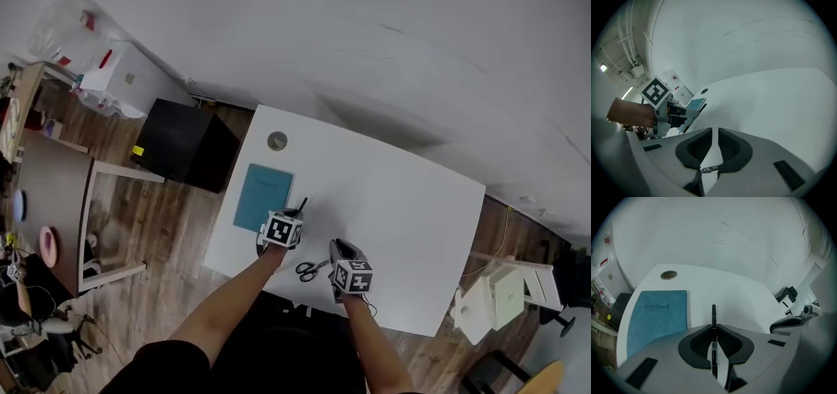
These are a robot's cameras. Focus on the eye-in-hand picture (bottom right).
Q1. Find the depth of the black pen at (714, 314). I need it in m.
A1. 0.129 metres

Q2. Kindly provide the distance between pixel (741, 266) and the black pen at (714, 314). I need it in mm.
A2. 614 millimetres

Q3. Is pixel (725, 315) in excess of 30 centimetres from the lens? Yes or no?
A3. no

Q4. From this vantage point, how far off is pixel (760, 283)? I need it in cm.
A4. 46.3 centimetres

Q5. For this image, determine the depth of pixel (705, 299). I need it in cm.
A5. 17.0 centimetres

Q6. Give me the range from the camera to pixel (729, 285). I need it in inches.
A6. 10.2 inches

